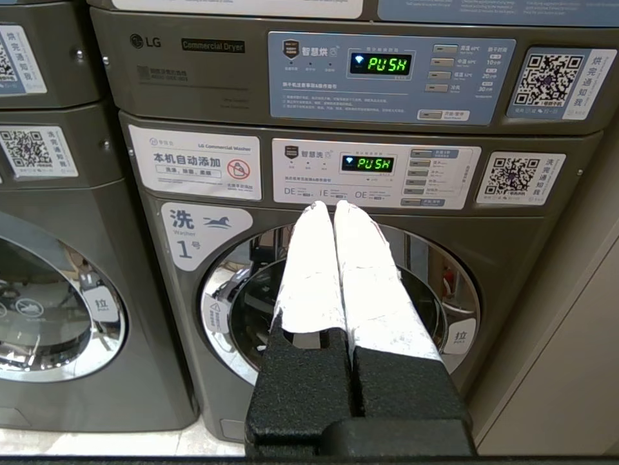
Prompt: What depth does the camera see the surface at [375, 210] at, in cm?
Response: Approx. 62.7 centimetres.

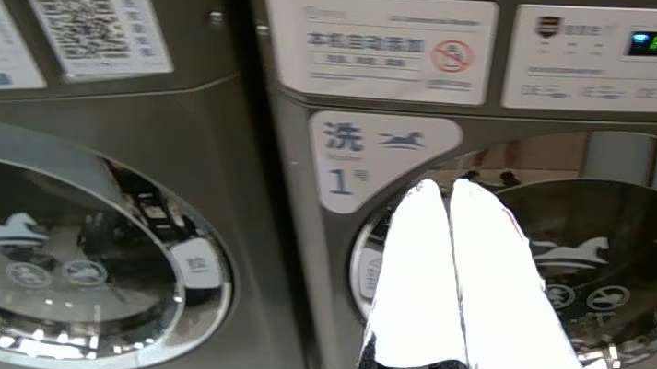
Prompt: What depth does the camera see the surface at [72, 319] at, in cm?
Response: Approx. 92.9 centimetres.

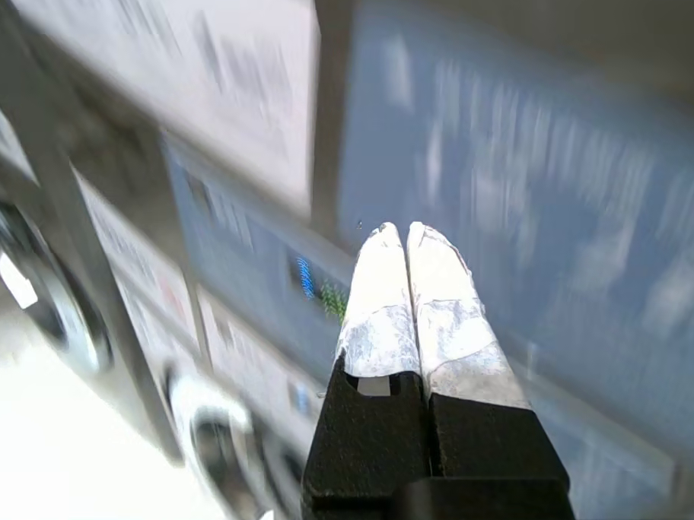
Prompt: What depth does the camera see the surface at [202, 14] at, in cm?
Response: Approx. 19.7 centimetres.

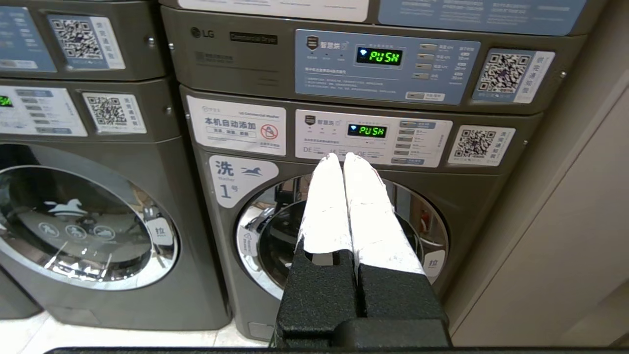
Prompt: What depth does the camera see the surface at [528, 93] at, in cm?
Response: Approx. 52.9 centimetres.

